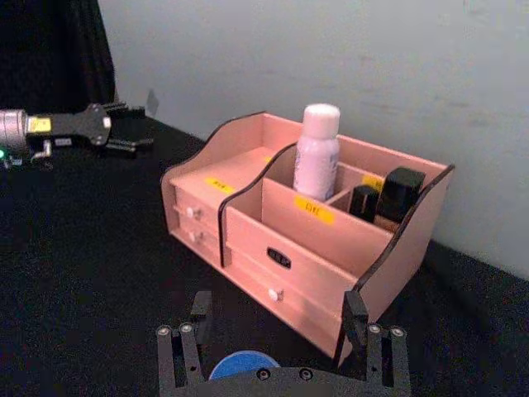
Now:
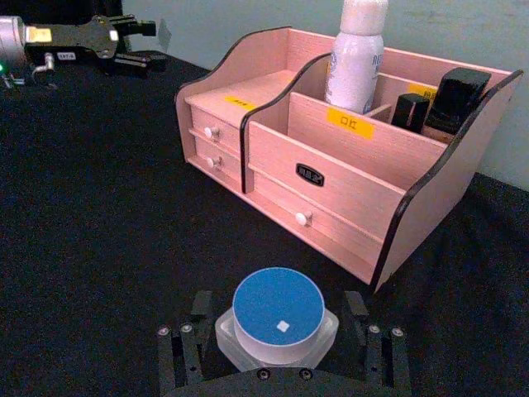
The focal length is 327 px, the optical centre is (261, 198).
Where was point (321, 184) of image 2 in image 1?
[289, 267]
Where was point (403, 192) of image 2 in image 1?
[355, 279]
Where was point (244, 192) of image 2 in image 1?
[222, 265]
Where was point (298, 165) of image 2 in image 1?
[269, 249]
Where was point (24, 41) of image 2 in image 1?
[26, 131]
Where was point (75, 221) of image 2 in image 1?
[63, 297]
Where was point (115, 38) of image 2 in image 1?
[108, 124]
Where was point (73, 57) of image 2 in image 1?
[69, 143]
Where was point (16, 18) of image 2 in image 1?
[20, 111]
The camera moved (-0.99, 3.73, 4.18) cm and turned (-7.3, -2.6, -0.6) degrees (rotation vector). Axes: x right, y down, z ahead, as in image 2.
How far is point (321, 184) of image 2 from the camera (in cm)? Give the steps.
Same point in image 1: (289, 267)
Lens distortion: small
Without the rotation = (289, 267) rotated by (7.3, 2.6, 0.6) degrees = (303, 225)
Disparity in y = 225 - 184 = 41 px
Pixels from centre = 225 - 198 = 27 px
Depth = (focal length * move down - pixels from centre * move ahead) / disparity = (327 * 3.73 - 27 * 4.18) / 41 = (1219.71 - 112.86) / 41 = 1106.85 / 41 = 27.0 cm
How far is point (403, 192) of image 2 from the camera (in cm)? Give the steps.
Same point in image 1: (355, 279)
Lens distortion: small
Without the rotation = (355, 279) rotated by (7.3, 2.6, 0.6) degrees = (368, 238)
Disparity in y = 238 - 192 = 46 px
Pixels from centre = 238 - 198 = 40 px
Depth = (focal length * move down - pixels from centre * move ahead) / disparity = (327 * 3.73 - 40 * 4.18) / 46 = (1219.71 - 167.2) / 46 = 1052.51 / 46 = 22.9 cm
